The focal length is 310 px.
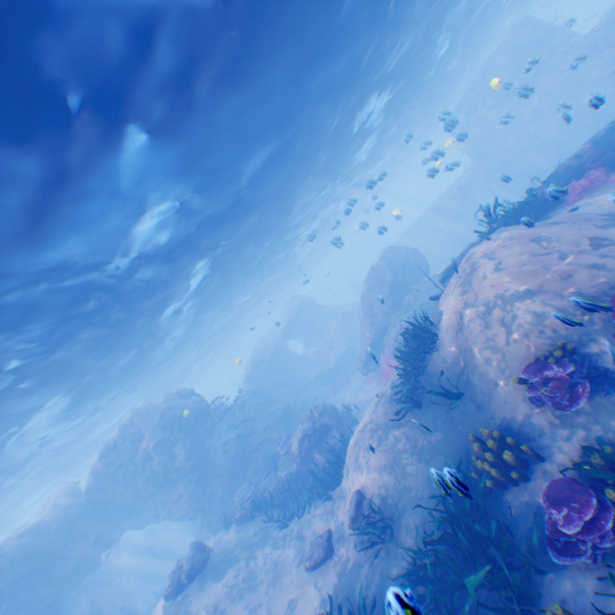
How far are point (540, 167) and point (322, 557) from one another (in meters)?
30.3

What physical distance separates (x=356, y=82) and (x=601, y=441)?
56.3 ft

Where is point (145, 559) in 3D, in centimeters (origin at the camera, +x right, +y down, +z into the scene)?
(-1334, 2078, 2533)

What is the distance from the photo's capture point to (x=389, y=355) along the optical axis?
17.1 m

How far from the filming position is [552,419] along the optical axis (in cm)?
627

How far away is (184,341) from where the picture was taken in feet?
87.4

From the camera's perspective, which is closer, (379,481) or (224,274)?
(379,481)

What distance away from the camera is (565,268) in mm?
6875

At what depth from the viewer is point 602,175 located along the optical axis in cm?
1005

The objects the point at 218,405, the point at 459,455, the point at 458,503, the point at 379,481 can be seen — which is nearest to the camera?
the point at 458,503

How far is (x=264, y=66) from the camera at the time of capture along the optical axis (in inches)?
393

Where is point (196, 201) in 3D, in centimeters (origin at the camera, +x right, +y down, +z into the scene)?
(-458, -438, 1269)

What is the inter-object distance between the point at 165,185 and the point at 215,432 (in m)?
15.2

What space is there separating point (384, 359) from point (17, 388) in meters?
17.2

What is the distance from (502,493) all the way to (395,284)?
56.3ft

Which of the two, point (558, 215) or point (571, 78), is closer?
point (558, 215)

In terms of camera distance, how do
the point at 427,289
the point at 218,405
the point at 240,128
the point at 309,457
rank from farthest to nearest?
the point at 218,405 → the point at 427,289 → the point at 309,457 → the point at 240,128

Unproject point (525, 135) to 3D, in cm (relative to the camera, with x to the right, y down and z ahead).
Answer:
(1767, -1401, 2497)

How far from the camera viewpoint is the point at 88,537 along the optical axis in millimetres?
16141

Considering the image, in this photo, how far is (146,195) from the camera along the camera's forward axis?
406 inches

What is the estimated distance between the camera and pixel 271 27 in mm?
9039

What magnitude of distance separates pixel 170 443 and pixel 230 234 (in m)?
12.9
